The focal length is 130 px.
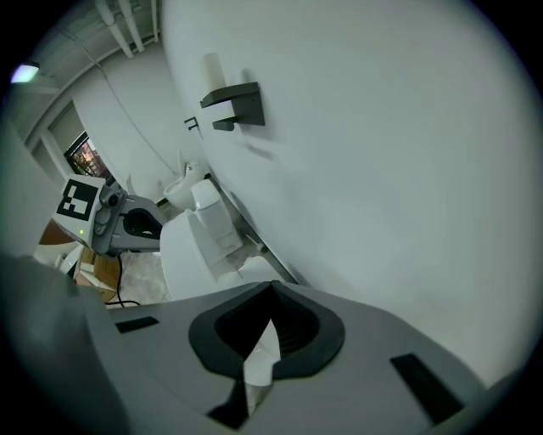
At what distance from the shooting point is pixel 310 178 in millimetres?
242

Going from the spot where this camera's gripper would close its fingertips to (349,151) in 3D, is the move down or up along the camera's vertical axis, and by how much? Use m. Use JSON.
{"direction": "up", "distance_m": 0.145}

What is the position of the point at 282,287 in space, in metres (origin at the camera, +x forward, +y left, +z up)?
(0.096, -0.008, -0.055)

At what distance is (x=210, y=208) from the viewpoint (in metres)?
0.767

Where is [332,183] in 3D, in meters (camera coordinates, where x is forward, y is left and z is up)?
(0.203, -0.101, 0.062)

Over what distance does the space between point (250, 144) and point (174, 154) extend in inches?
86.50

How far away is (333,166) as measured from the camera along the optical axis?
7.23 inches

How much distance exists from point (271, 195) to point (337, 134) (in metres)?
0.315

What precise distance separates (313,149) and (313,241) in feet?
0.850

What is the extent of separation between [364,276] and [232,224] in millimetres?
885

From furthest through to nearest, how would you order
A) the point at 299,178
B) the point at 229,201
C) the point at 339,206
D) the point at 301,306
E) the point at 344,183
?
the point at 229,201 > the point at 299,178 > the point at 339,206 > the point at 344,183 > the point at 301,306

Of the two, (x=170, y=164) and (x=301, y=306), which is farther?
(x=170, y=164)

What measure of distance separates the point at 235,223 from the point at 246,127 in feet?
3.961

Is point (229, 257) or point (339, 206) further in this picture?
point (229, 257)

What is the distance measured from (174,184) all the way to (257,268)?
1.858 meters

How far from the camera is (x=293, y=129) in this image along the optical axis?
20.3 cm

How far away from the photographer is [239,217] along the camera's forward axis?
1.471 meters

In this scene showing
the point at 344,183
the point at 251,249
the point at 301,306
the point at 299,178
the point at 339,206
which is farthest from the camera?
the point at 251,249

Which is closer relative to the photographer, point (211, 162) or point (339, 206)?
point (339, 206)

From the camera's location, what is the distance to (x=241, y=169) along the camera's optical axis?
57.1 cm

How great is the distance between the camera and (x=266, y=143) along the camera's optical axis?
293 millimetres

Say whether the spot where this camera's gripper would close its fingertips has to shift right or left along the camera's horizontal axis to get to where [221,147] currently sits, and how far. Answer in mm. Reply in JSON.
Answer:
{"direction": "left", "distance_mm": 295}

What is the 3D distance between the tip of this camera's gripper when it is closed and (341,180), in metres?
0.181

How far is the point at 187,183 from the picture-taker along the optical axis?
55.79 inches

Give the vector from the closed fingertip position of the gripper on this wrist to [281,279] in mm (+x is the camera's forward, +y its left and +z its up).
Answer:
(415, -44, -203)

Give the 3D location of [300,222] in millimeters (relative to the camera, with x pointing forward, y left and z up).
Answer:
(372, -83, -8)

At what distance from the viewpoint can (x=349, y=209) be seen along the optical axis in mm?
201
